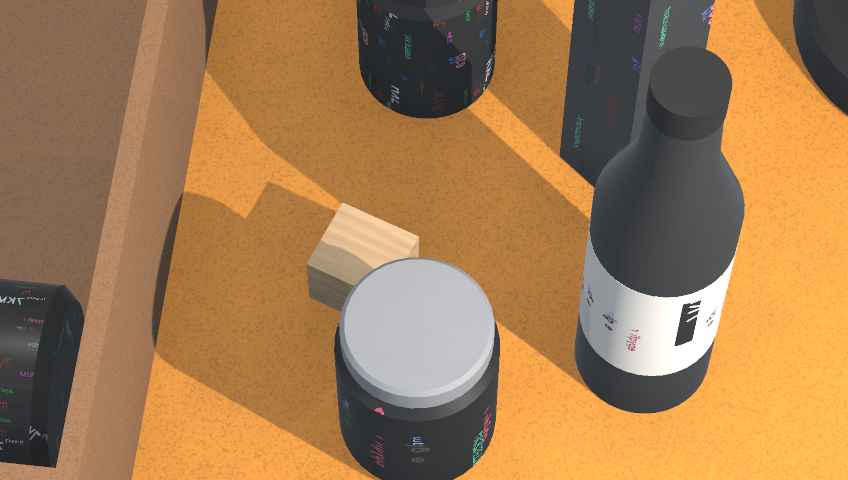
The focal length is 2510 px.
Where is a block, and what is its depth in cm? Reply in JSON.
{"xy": [354, 253], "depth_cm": 109.9}
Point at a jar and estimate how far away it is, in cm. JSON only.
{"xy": [417, 370], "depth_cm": 100.2}
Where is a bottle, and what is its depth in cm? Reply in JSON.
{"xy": [661, 243], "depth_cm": 96.8}
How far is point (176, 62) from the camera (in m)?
1.093
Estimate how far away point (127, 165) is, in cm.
102.0
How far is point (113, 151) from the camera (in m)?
1.157
